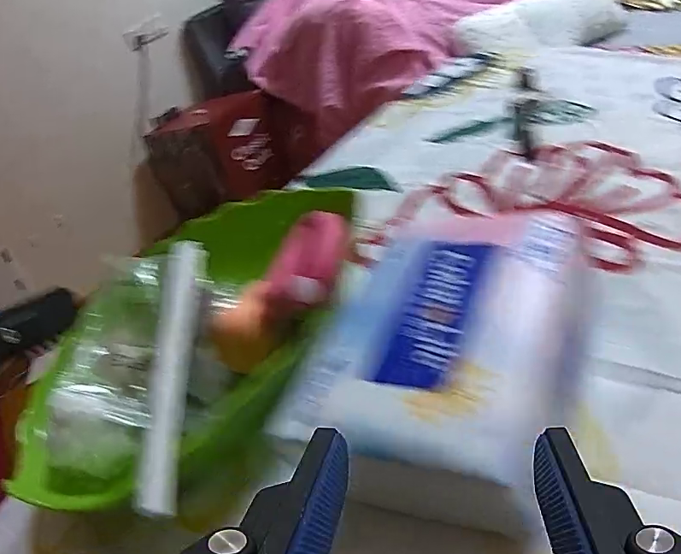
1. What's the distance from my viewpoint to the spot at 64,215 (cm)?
Close to 196.8 centimeters.
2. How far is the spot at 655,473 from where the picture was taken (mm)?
Approximately 152 millimeters.
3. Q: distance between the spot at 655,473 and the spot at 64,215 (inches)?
I'd say 88.1 inches.
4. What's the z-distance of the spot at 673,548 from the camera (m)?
I'd say 0.062 meters.
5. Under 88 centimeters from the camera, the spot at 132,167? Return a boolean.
false
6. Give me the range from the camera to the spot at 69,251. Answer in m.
Looks like 2.019 meters.
